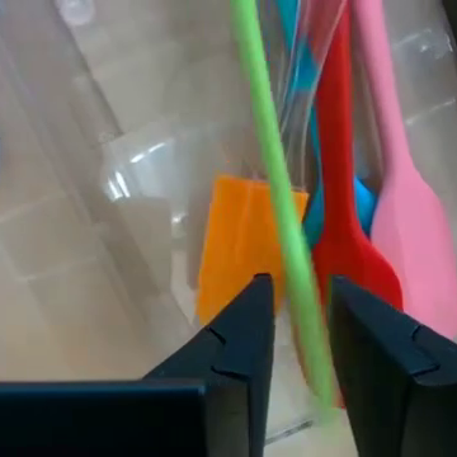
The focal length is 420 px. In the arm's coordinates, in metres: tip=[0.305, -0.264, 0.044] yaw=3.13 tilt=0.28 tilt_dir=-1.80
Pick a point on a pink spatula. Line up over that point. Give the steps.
Pink spatula: pixel (410, 229)
Spot straight below the gripper: (295, 275)
Error right in the image: about 0.043 m
Error up in the image: about 0.013 m
Image right, in the arm's axes = (cos(yaw), sin(yaw)) = (cos(3.13), sin(3.13)) = (-1.000, 0.012)
Image up, in the arm's axes = (-sin(yaw), cos(yaw)) = (-0.012, -1.000)
Move = error right * image right + error up * image up = 0.043 * (-1.000, 0.012) + 0.013 * (-0.012, -1.000) = (-0.043, -0.012) m
New position = tip + move = (0.305, -0.264) + (-0.043, -0.012) = (0.262, -0.276) m
Length of the move = sqrt((-0.043)^2 + (-0.012)^2) = 0.045 m
Lined up before the move (within 0.02 m)? 0.045 >= 0.02, so no
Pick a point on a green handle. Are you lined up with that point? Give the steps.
Green handle: pixel (277, 191)
Spot straight below the gripper: (295, 275)
Error right in the image: about -0.006 m
Error up in the image: about 0.027 m
Image right, in the arm's axes = (cos(yaw), sin(yaw)) = (cos(3.13), sin(3.13)) = (-1.000, 0.012)
Image up, in the arm's axes = (-sin(yaw), cos(yaw)) = (-0.012, -1.000)
Move = error right * image right + error up * image up = -0.006 * (-1.000, 0.012) + 0.027 * (-0.012, -1.000) = (0.006, -0.027) m
New position = tip + move = (0.305, -0.264) + (0.006, -0.027) = (0.311, -0.291) m
Length of the move = sqrt(0.006^2 + (-0.027)^2) = 0.028 m
Lined up (within 0.02 m)? 0.028 >= 0.02, so no
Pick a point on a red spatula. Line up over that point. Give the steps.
Red spatula: pixel (347, 241)
Spot straight below the gripper: (295, 275)
Error right in the image: about 0.018 m
Error up in the image: about 0.010 m
Image right, in the arm's axes = (cos(yaw), sin(yaw)) = (cos(3.13), sin(3.13)) = (-1.000, 0.012)
Image up, in the arm's axes = (-sin(yaw), cos(yaw)) = (-0.012, -1.000)
Move = error right * image right + error up * image up = 0.018 * (-1.000, 0.012) + 0.010 * (-0.012, -1.000) = (-0.018, -0.010) m
New position = tip + move = (0.305, -0.264) + (-0.018, -0.010) = (0.287, -0.274) m
Length of the move = sqrt((-0.018)^2 + (-0.010)^2) = 0.021 m
Lined up before the move (within 0.02 m)? 0.021 >= 0.02, so no
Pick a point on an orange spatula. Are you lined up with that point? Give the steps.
Orange spatula: pixel (232, 259)
Spot straight below the gripper: (295, 275)
Error right in the image: about -0.021 m
Error up in the image: about 0.004 m
Image right, in the arm's axes = (cos(yaw), sin(yaw)) = (cos(3.13), sin(3.13)) = (-1.000, 0.012)
Image up, in the arm's axes = (-sin(yaw), cos(yaw)) = (-0.012, -1.000)
Move = error right * image right + error up * image up = -0.021 * (-1.000, 0.012) + 0.004 * (-0.012, -1.000) = (0.021, -0.004) m
New position = tip + move = (0.305, -0.264) + (0.021, -0.004) = (0.326, -0.268) m
Length of the move = sqrt(0.021^2 + (-0.004)^2) = 0.021 m
Lined up (within 0.02 m)? 0.021 >= 0.02, so no
